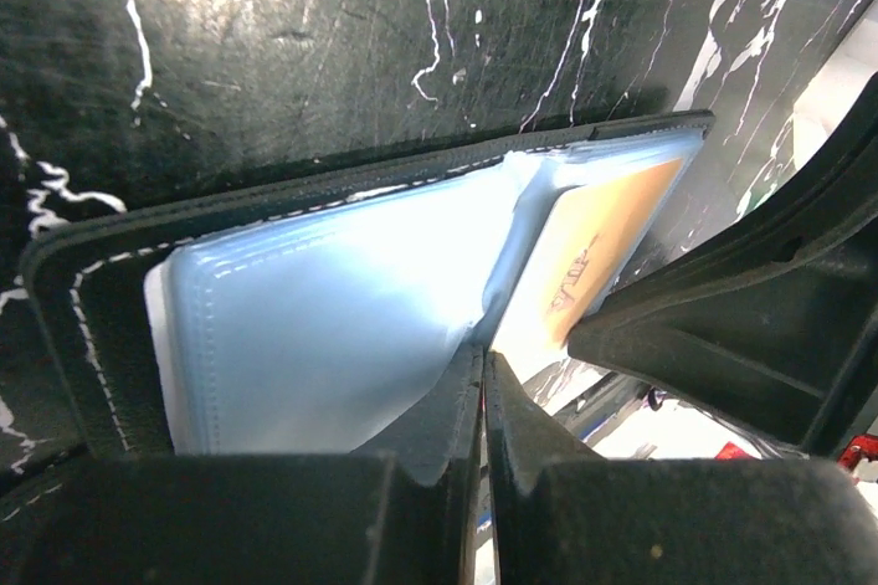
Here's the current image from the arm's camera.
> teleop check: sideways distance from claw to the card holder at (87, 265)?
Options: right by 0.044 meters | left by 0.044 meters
left by 0.044 meters
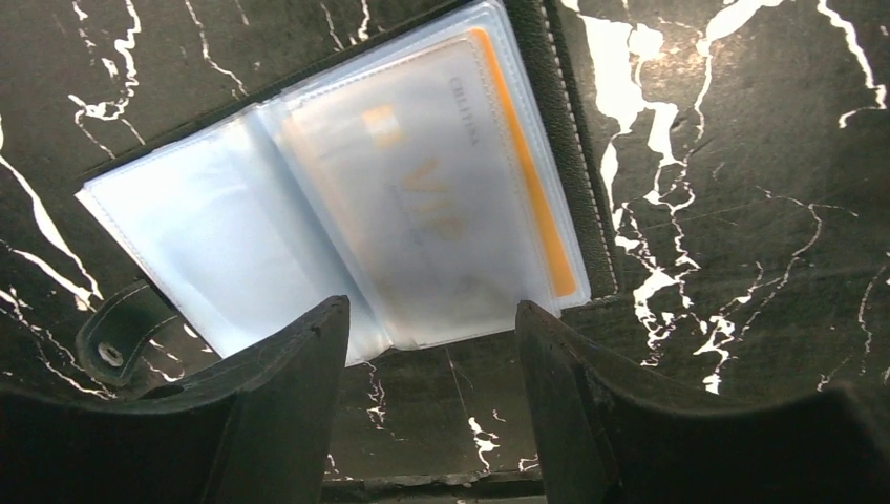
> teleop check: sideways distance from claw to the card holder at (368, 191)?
Left by 0.017 meters
